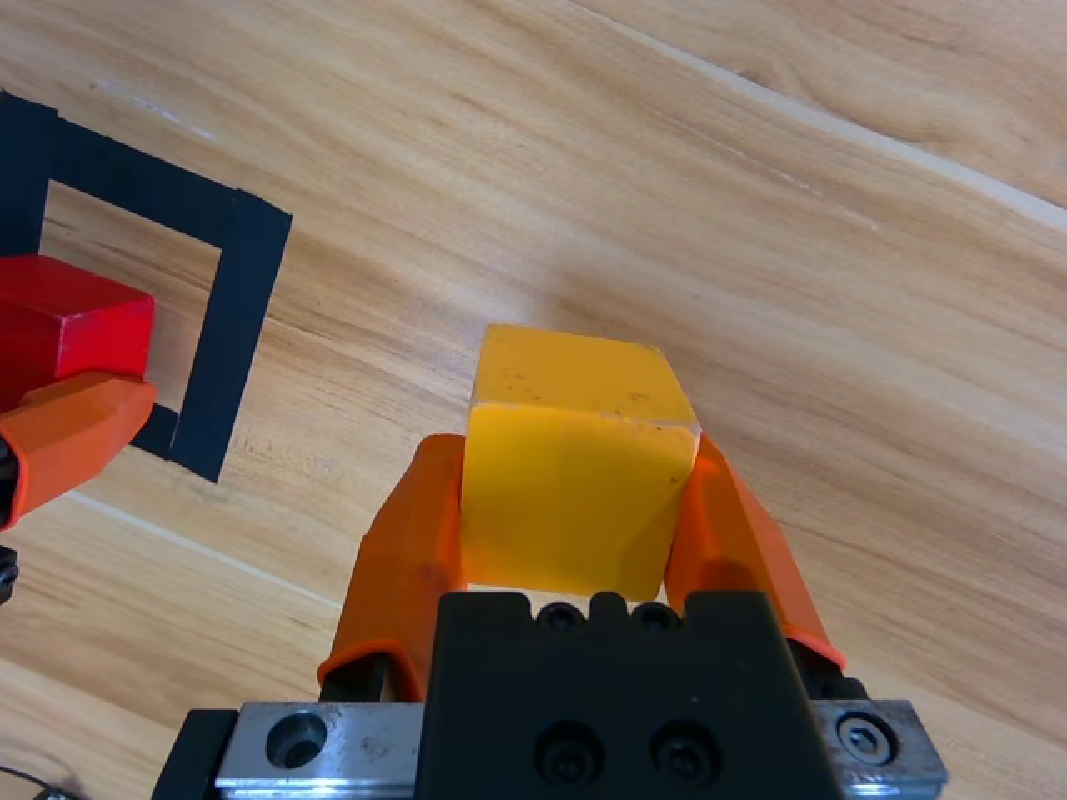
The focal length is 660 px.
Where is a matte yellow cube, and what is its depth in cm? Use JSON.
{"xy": [584, 432], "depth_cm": 11.8}
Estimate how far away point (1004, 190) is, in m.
0.184
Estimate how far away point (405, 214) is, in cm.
20.5
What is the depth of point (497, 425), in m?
0.119
